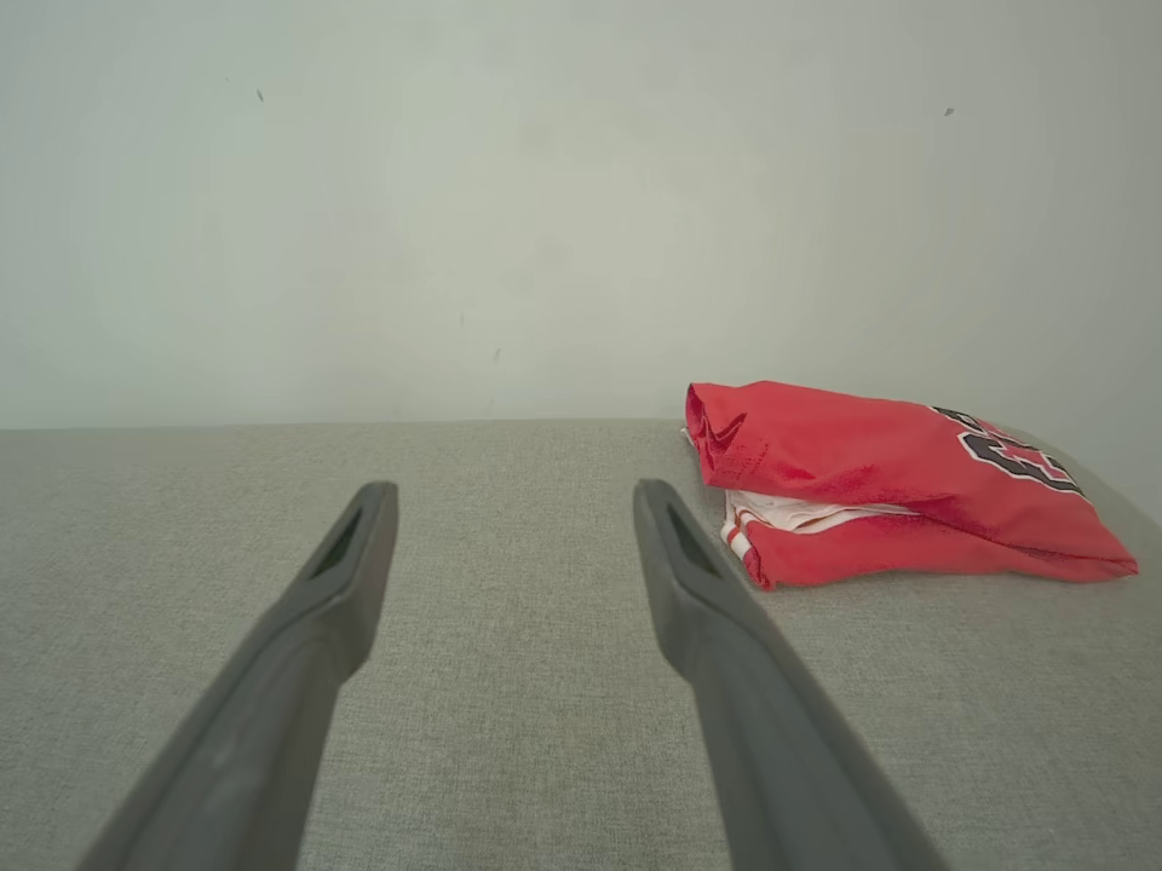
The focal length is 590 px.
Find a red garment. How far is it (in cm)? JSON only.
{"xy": [801, 443], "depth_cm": 33.1}
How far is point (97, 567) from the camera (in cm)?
31.9
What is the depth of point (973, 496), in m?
0.29
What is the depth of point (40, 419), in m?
0.68
